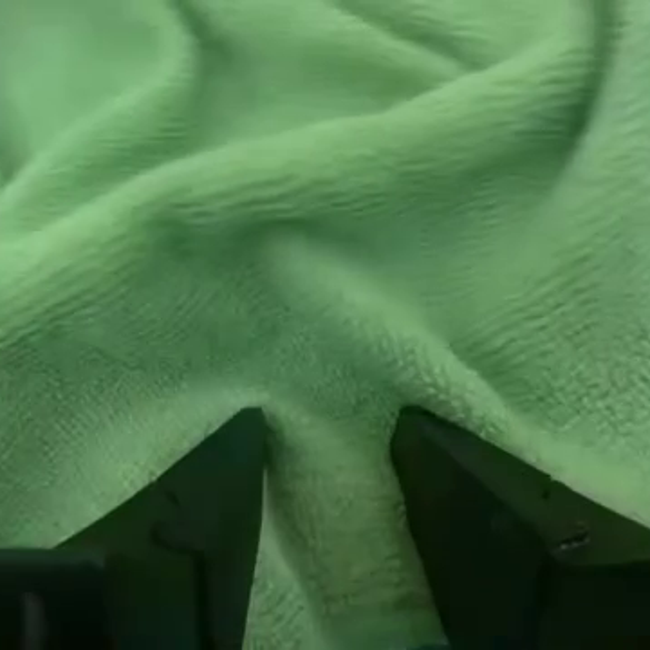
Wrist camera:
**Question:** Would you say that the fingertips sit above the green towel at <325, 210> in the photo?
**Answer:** No

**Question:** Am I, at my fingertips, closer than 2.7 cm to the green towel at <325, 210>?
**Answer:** No

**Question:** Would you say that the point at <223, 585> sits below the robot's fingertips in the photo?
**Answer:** Yes

